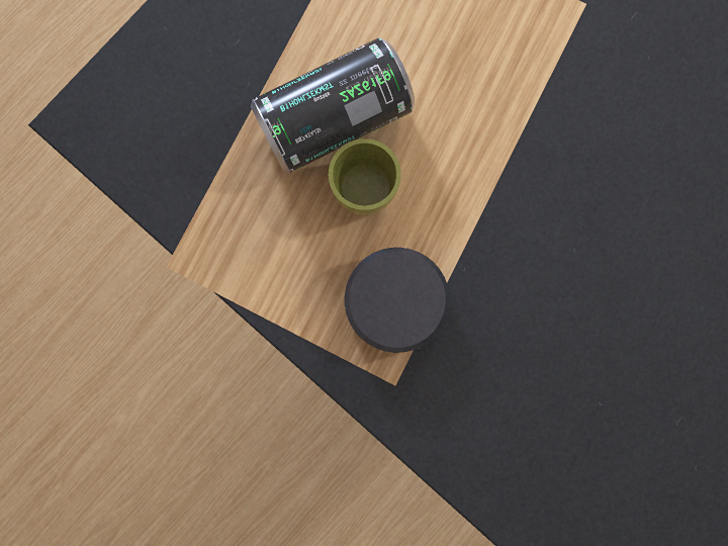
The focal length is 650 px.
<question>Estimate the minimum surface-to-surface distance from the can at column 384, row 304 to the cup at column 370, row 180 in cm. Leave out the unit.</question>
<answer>3.1</answer>
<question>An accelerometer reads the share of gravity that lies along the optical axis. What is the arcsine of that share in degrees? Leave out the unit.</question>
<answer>84</answer>
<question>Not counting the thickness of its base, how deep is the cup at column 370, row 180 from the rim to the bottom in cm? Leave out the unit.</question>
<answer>4.4</answer>
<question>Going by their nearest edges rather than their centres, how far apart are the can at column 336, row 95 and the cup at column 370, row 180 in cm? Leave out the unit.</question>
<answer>0.5</answer>
